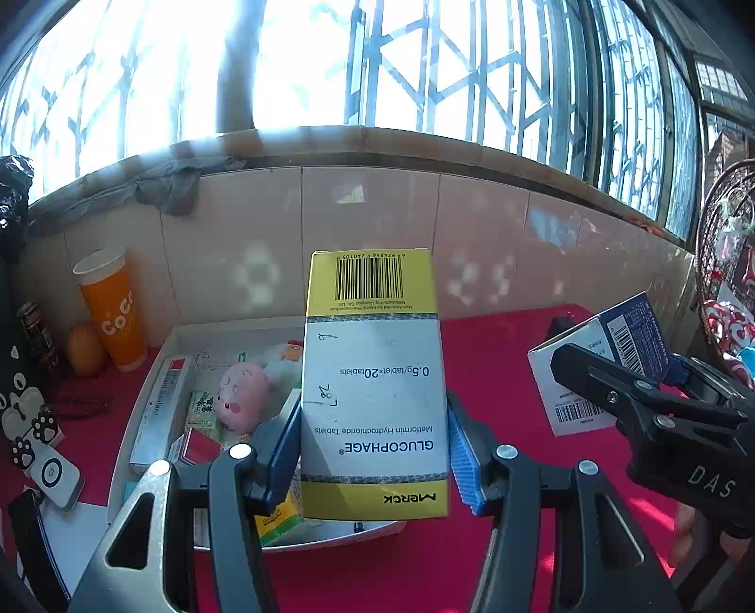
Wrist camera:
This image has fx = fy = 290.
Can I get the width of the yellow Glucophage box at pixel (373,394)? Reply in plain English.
That'd be about 5.5 centimeters.

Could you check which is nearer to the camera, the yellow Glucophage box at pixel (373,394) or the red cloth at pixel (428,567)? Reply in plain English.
The closer one is the yellow Glucophage box.

